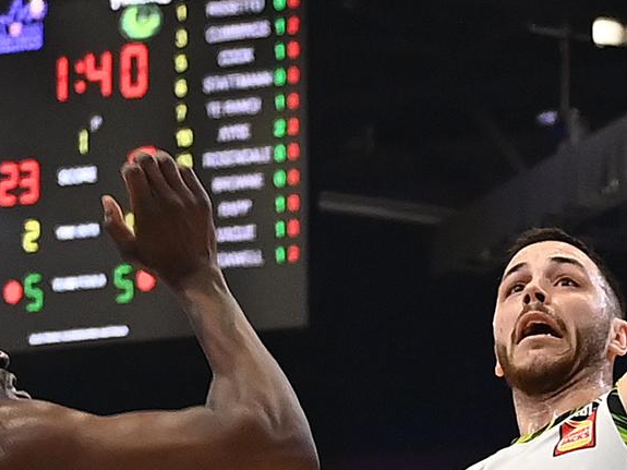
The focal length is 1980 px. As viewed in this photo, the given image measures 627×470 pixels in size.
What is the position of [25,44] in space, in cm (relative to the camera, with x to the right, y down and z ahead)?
(-118, -78, 824)

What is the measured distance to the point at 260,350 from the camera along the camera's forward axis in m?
2.87

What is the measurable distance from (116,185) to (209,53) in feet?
2.10

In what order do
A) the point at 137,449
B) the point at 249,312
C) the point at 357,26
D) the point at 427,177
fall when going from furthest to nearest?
the point at 427,177, the point at 357,26, the point at 249,312, the point at 137,449

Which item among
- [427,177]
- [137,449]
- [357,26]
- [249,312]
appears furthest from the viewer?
[427,177]

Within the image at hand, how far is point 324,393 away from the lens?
15.3 m

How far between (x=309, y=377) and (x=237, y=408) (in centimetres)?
1195

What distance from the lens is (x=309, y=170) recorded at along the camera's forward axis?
763 cm

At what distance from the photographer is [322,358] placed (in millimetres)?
15061

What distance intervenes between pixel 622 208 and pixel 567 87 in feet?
5.99

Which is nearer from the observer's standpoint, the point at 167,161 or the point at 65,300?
the point at 167,161

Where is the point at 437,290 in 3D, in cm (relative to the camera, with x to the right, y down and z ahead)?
(98, 44, 1557)

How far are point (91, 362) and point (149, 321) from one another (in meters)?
4.74

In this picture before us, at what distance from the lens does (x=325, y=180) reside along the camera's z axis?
1344 cm

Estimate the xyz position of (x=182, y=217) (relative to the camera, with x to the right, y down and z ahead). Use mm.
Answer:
(-186, -25, 2833)

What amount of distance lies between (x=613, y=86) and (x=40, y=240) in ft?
17.9

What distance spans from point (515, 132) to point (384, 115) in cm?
114

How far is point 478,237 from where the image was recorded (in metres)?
12.8

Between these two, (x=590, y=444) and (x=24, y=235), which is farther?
(x=24, y=235)

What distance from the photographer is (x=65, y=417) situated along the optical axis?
9.35ft

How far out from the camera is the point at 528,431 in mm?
3541

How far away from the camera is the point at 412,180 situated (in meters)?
14.4

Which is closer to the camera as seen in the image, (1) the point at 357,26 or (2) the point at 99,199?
(2) the point at 99,199
